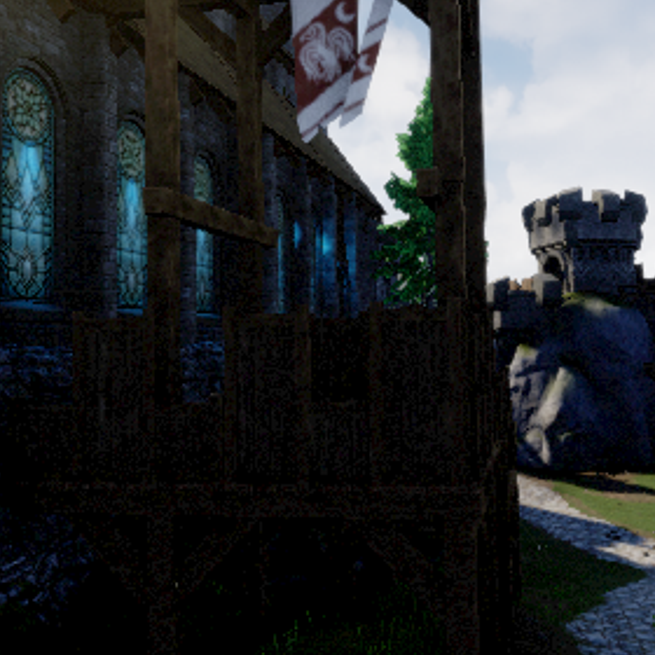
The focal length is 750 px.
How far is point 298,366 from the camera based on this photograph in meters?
9.34

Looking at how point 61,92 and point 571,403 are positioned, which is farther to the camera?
point 571,403

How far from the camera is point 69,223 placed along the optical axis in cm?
1323

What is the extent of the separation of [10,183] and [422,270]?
2253cm

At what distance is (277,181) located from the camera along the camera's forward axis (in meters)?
22.9

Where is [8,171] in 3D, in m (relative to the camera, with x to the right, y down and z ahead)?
(-4.85, -2.45, 12.08)

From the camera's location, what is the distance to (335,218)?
2722cm

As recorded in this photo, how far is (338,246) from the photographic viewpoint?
1140 inches

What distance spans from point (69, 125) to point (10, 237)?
241cm

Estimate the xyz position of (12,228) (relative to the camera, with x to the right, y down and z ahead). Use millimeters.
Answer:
(-4799, -1588, 12176)

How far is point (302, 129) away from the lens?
1250cm

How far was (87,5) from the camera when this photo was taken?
13310mm

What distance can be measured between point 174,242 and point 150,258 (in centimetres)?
37

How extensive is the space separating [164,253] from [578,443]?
37.2 m

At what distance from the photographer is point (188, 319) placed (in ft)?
54.0

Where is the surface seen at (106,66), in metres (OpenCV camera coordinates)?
(-3.88, -4.70, 13.68)

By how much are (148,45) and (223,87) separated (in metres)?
8.95

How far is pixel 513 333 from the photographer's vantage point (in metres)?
49.6

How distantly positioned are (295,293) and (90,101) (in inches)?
447
